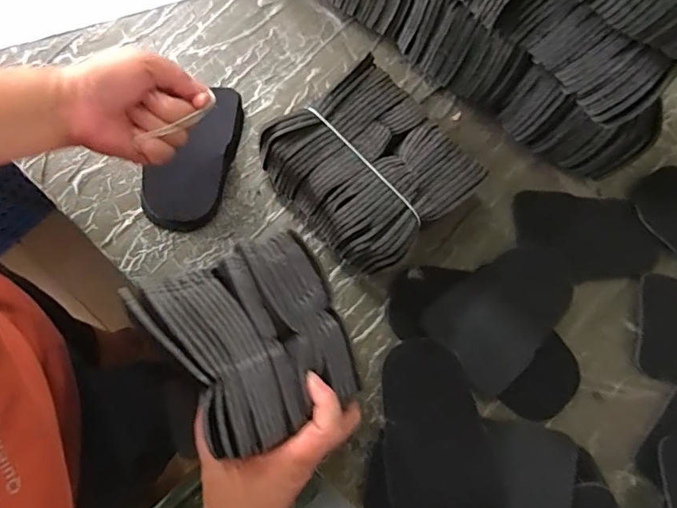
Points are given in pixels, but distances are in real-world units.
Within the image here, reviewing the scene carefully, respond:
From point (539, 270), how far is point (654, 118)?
162mm

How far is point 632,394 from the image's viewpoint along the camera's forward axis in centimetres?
51.1

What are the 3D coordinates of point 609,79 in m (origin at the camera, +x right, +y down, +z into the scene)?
(0.197, -0.129, 0.384)

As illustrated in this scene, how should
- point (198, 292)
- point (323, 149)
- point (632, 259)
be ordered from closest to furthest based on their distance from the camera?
point (198, 292) < point (323, 149) < point (632, 259)

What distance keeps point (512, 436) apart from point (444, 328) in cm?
10.7

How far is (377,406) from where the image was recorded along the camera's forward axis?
493 millimetres

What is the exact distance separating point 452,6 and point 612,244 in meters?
0.27

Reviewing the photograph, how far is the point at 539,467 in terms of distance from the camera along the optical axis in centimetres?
47.5

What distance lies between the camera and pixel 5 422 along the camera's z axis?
25.8cm

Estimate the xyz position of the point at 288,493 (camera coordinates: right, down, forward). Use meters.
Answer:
(-0.036, 0.164, 0.374)

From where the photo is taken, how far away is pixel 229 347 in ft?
1.19

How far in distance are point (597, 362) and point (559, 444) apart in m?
0.09

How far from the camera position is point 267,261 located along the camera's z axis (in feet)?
1.29

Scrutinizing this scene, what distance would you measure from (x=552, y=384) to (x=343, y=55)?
0.38m

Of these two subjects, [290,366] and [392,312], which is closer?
[290,366]

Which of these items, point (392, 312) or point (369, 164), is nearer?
point (369, 164)

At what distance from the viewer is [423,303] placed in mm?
499

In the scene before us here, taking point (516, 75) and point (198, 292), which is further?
point (516, 75)

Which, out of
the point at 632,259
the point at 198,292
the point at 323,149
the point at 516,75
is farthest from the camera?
the point at 632,259

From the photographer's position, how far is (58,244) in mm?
1268

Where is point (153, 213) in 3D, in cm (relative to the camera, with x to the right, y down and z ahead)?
(-17.8, -4.0, 47.8)

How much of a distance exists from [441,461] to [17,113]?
44.8cm

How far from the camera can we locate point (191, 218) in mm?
476
